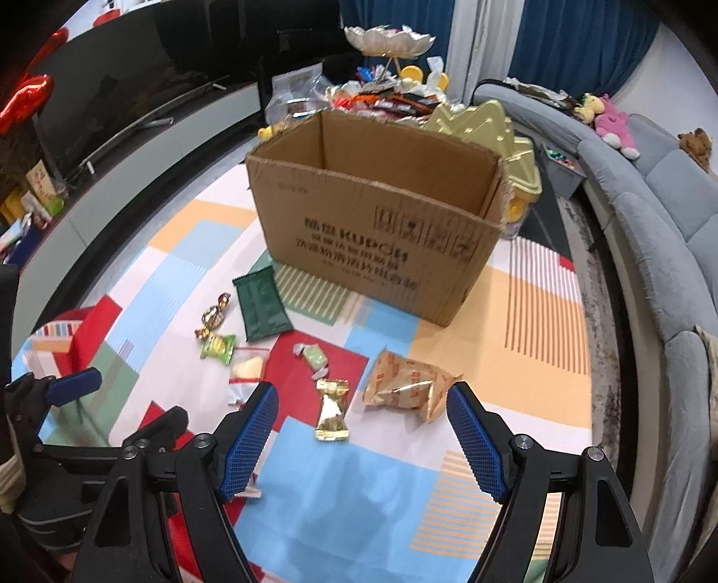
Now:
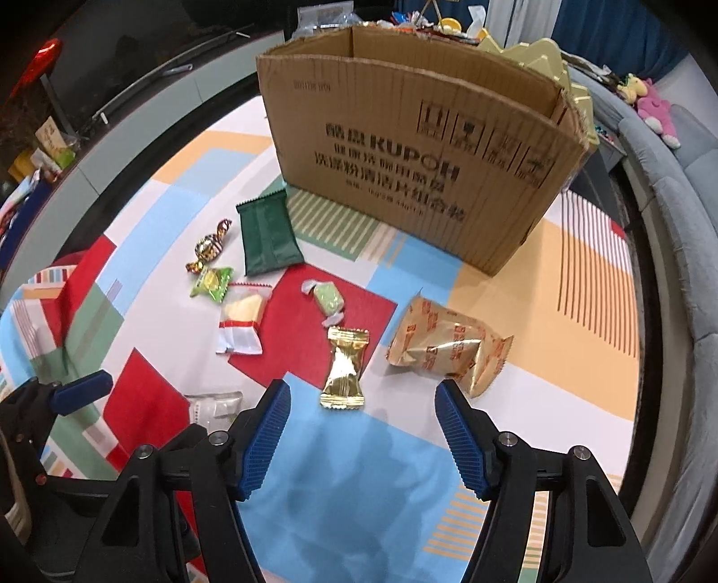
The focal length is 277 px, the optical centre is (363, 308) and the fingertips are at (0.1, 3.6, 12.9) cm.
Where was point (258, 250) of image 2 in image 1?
[255, 319]
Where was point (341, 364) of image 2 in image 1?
[329, 407]
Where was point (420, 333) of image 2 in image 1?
[387, 379]
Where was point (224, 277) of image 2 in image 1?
[229, 343]
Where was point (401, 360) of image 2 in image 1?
[373, 401]
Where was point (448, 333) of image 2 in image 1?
[408, 378]
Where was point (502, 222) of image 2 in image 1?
[445, 289]
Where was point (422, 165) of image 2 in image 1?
[380, 251]
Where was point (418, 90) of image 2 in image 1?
[373, 198]
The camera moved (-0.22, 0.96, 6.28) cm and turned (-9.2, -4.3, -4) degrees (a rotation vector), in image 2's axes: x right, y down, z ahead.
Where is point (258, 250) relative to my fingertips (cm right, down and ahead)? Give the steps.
In image 1: (255, 319)
Lens distortion: small
With the camera's turn undone = (255, 319) rotated by (9.2, 4.3, 4) degrees = (279, 268)
Disparity in x = 279 - 258 = 21 px
Pixels from centre = 279 - 363 = -84 px
Depth = (focal length * move right - pixels from centre * move ahead) / disparity = (277 * (-0.22) - (-84) * 6.28) / 21 = (-60.94 - (-527.52)) / 21 = 466.58 / 21 = 22.2 cm
Right of the camera ~ -9.0 cm
Down from the camera ~ -5.0 cm
Offset = (right, down, depth) - fingertips = (-9.0, -5.0, 22.2) - (0.1, 3.6, 12.9) = (-9.1, -8.6, 9.3) cm
Between the fingers? no
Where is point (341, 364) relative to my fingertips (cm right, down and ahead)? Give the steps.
In image 1: (329, 407)
Lens distortion: small
With the camera's turn undone = (329, 407) rotated by (9.2, 4.3, 4) degrees = (346, 357)
Disparity in y = 357 - 364 = -7 px, too small to triangulate
Estimated depth ~ 18.9 cm
Right of the camera = (x - centre x) * depth / focal length = (341 - 363) * 18.9 / 277 = -1.5 cm
Down from the camera = (y - centre y) * depth / focal length = (364 - 308) * 18.9 / 277 = 3.8 cm
Offset = (right, down, depth) - fingertips = (-1.5, 3.8, 18.9) - (0.1, 3.6, 12.9) = (-1.6, 0.2, 6.0) cm
Between the fingers? no
